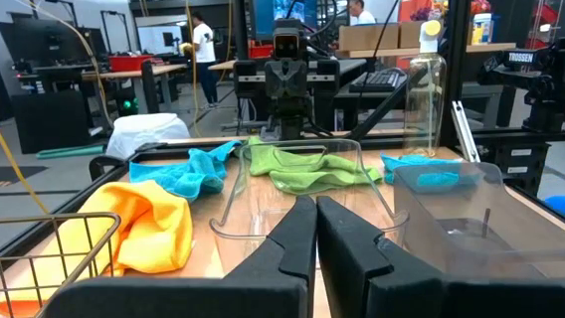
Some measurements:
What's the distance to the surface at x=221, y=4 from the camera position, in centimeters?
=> Approx. 500.2 cm.
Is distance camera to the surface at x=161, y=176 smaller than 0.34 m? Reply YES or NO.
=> NO.
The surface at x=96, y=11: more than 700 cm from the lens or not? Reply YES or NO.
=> NO.
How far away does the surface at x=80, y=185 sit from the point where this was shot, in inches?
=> Approx. 122.5 in.
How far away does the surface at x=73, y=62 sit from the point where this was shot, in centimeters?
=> Approx. 451.0 cm.
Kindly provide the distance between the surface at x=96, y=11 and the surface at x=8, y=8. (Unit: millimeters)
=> Approx. 1107 mm.
